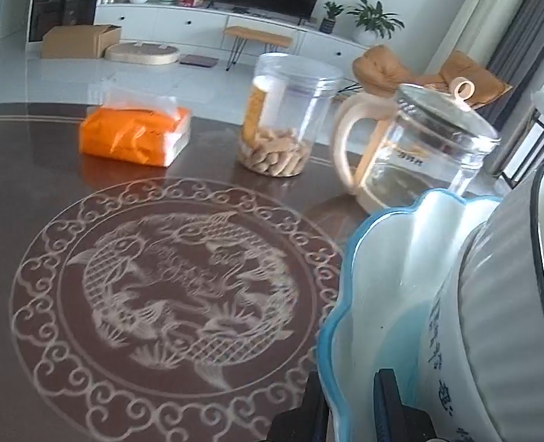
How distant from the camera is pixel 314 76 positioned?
42.5 cm

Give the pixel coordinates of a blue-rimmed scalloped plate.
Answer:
(380,262)

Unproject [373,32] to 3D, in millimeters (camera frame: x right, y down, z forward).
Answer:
(687, -1503, 2424)

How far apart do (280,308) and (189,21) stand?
9.046ft

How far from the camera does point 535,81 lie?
179.7 cm

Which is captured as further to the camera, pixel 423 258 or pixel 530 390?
pixel 423 258

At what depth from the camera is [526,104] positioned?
74.66 inches

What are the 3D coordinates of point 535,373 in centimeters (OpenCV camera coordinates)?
(5.3, 3.0, 5.3)

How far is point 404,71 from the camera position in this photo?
189.9 centimetres

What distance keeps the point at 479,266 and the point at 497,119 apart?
2.640 meters

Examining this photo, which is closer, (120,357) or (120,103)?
(120,357)

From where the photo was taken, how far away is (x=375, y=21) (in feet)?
7.783

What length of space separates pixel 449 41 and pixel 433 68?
0.868 ft

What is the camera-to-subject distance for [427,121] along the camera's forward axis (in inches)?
15.04

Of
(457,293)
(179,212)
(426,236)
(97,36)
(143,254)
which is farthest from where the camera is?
(97,36)

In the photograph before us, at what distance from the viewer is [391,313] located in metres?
0.135

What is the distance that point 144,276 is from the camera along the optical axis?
32.4 cm

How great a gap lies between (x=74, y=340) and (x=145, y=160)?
0.861 ft
